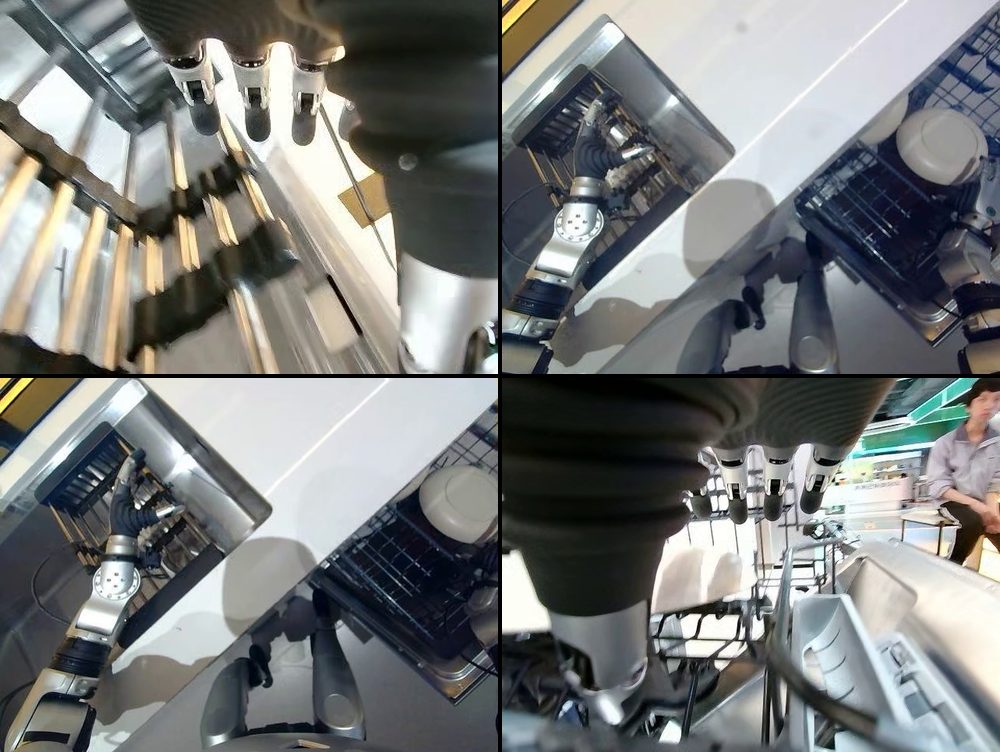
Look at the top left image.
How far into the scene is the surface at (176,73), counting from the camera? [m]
0.140 m
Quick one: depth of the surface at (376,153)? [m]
0.061 m
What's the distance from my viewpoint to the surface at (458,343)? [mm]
70 mm
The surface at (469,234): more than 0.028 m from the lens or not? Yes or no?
Yes
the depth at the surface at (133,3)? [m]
0.082 m
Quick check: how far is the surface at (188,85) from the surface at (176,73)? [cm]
1.1 cm
